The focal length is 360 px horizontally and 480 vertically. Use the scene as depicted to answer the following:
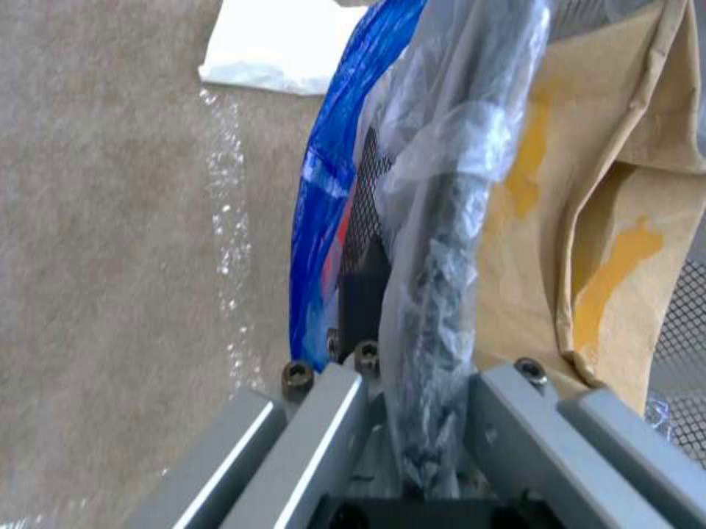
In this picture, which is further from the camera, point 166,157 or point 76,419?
point 166,157

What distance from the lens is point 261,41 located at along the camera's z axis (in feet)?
1.487

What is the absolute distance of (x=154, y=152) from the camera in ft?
1.385

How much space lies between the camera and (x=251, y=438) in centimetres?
7.9

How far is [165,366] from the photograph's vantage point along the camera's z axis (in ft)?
1.341

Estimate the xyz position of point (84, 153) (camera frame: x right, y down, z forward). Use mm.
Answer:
(-296, -92, 395)

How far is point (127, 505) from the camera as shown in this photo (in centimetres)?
38.4

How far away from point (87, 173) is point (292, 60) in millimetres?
255

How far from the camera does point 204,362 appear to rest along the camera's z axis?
16.67 inches

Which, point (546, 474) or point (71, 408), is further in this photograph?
point (71, 408)

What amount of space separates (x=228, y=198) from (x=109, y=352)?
7.21 inches

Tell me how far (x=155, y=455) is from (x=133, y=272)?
156 millimetres

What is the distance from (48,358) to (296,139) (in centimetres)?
33.4

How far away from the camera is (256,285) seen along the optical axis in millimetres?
453

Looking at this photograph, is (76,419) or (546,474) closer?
(546,474)

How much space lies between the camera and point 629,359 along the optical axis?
0.193 m

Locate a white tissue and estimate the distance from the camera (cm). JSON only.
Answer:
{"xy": [272, 51], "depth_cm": 45.0}

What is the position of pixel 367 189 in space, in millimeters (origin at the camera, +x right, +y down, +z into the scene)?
(7, -24, 155)
